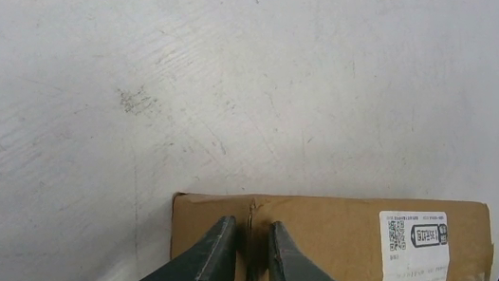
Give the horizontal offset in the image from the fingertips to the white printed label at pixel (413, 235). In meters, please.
Something like 0.096m right.
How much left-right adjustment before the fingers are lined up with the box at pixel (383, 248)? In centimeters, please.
Just about 7.2cm right.
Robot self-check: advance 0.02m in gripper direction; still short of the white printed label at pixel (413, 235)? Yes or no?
yes
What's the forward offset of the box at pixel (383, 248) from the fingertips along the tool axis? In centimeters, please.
About 2.4cm.
